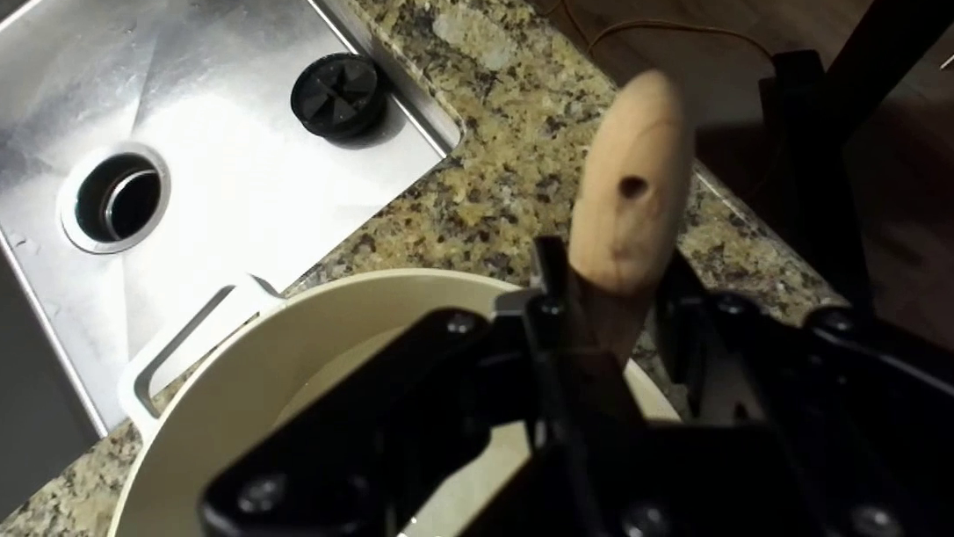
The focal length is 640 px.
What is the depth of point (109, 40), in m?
0.668
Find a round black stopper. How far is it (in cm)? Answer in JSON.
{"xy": [338, 97], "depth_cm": 57.6}
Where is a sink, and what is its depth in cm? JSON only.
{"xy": [215, 125], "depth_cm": 62.5}
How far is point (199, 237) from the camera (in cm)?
59.5
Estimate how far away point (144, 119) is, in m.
0.639
